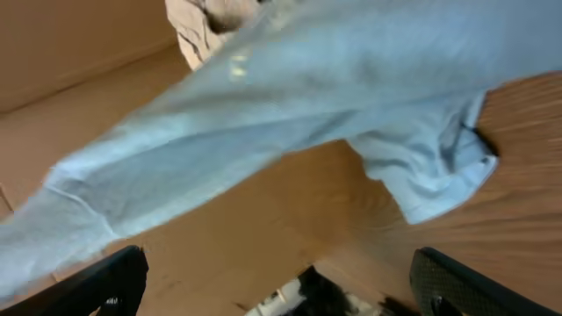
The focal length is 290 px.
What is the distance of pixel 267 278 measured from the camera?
2.918 ft

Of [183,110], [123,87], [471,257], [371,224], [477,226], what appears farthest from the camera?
[123,87]

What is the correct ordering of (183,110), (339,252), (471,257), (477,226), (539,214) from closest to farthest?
(183,110), (539,214), (477,226), (471,257), (339,252)

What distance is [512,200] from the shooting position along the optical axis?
216mm

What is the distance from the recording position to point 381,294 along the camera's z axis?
19.75 inches

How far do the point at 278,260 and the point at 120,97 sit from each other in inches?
27.10

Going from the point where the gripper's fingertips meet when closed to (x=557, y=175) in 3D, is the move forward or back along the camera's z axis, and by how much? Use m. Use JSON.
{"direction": "forward", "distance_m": 0.088}

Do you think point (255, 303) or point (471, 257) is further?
point (255, 303)

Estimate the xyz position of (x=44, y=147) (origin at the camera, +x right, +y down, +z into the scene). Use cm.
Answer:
(-63.6, -2.4, 76.5)

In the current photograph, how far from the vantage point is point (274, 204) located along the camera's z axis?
3.011 feet

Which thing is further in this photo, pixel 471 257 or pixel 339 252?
pixel 339 252

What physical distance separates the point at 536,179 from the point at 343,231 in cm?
35.6

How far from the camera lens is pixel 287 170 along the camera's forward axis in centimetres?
65.7

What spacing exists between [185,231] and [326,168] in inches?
21.45

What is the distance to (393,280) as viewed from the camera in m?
0.438

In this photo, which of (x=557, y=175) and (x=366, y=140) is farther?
(x=366, y=140)

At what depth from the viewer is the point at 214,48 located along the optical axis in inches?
15.65

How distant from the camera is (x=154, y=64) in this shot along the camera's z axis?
0.860 meters

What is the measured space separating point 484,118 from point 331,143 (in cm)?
22.5

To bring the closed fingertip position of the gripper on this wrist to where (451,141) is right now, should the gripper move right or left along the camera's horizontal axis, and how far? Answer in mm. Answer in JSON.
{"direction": "right", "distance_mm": 142}

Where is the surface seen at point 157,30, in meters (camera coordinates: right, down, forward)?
(-0.313, -0.328, 0.733)

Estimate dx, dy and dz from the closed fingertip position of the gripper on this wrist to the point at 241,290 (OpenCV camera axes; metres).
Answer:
(-0.111, 0.375, 0.771)

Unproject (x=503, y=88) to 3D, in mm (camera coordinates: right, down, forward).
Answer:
(149, -45, 186)

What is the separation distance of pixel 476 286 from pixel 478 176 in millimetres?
200

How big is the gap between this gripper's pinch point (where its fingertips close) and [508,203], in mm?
218

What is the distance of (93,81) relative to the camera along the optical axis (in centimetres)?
81.4

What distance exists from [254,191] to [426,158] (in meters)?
0.688
